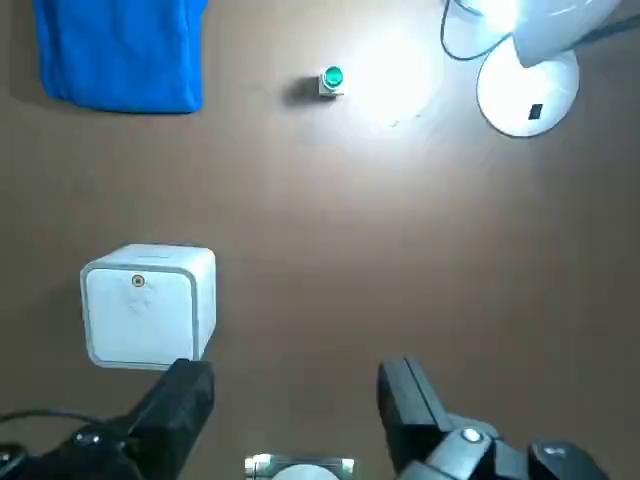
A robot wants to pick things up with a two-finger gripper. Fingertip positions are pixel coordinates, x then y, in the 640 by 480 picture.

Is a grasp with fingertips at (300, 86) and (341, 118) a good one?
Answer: No

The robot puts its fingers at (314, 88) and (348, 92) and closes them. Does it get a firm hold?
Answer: Yes

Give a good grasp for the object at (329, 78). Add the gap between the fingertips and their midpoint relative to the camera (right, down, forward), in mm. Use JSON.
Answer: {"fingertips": [[311, 82], [352, 82]], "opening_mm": 53, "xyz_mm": [12, -210, 498]}

